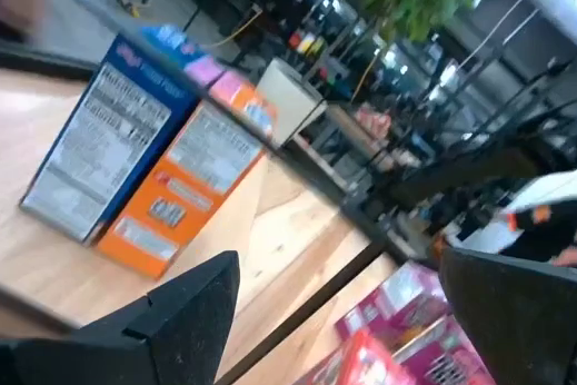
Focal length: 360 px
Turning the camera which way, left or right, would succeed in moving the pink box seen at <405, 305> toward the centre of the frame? right
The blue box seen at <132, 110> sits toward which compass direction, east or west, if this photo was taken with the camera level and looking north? west
